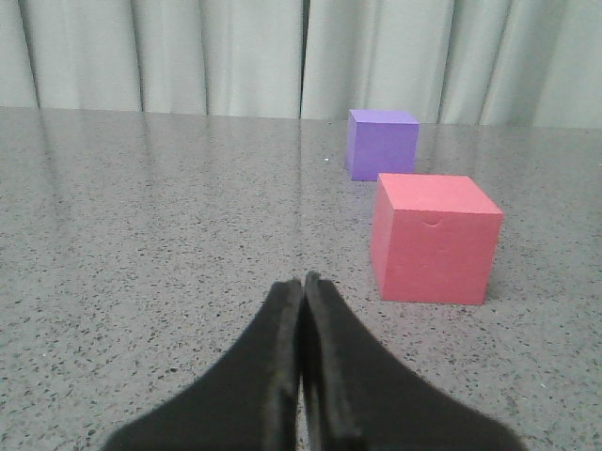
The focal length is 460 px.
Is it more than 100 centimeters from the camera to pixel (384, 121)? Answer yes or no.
No
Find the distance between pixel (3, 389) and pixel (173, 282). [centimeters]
10.1
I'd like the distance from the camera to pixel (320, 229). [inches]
14.0
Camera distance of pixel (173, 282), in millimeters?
281
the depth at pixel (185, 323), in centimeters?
24.5
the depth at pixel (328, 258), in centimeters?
31.5
